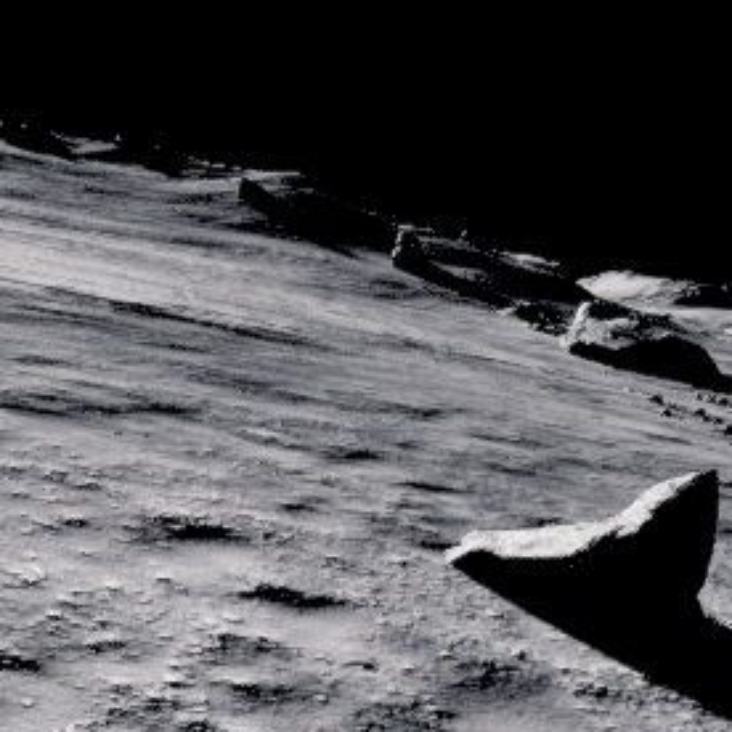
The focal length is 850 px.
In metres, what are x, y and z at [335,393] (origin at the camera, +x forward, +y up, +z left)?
(13.35, -0.48, 0.53)

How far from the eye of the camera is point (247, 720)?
3240 millimetres

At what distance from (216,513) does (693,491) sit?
3142 millimetres

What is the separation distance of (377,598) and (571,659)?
1.16 m

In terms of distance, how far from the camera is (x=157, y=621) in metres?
3.91

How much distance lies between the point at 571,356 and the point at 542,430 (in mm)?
24866

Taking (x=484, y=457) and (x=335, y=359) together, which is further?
(x=335, y=359)

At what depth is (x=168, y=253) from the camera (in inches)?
1866

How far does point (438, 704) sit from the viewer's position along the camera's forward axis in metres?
3.91

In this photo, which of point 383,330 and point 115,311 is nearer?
point 115,311

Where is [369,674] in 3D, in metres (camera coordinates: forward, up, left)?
(4.01, -1.50, -0.02)

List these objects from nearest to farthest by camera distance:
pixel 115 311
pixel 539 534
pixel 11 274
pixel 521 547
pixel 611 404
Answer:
pixel 521 547
pixel 539 534
pixel 115 311
pixel 11 274
pixel 611 404

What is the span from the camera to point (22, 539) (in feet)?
14.7

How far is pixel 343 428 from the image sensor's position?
1085 cm

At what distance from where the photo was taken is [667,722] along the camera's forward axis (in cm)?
447

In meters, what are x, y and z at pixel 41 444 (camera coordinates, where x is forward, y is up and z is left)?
(6.62, -0.63, 2.66)

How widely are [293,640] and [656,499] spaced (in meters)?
2.85

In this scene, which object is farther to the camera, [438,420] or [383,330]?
[383,330]

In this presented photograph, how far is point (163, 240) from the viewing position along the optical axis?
57132 mm

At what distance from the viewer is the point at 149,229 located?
2457 inches

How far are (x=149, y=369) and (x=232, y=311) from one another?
10.7 metres

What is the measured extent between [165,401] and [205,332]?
7319mm

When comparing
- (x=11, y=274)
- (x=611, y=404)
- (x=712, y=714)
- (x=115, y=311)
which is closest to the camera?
(x=712, y=714)
